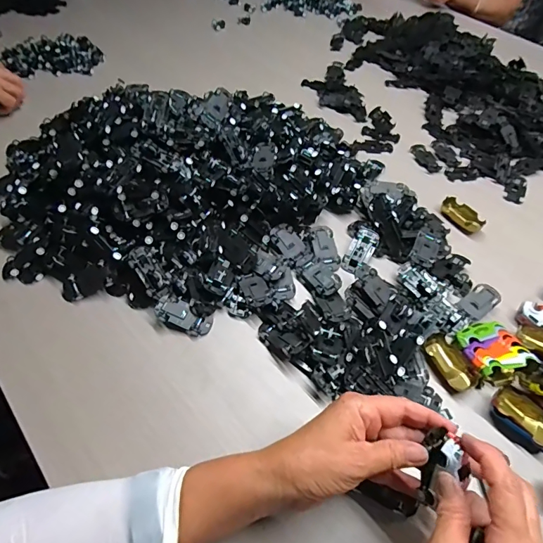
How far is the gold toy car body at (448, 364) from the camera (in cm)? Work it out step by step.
Endpoints: (429, 337), (469, 389)
Real size ≈ 7.1 cm
Size in pixels = √((469 − 429)² + (389 − 337)²) = 66 px
Focal length ≈ 410 px
Depth = focal length × real size / size in pixels = 410 × 7.1 / 66 = 44.1 cm
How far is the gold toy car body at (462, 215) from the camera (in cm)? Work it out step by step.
Endpoints: (442, 201), (481, 230)
Real size ≈ 6.8 cm
Size in pixels = √((481 − 442)² + (230 − 201)²) = 49 px
Depth = focal length × real size / size in pixels = 410 × 6.8 / 49 = 56.9 cm
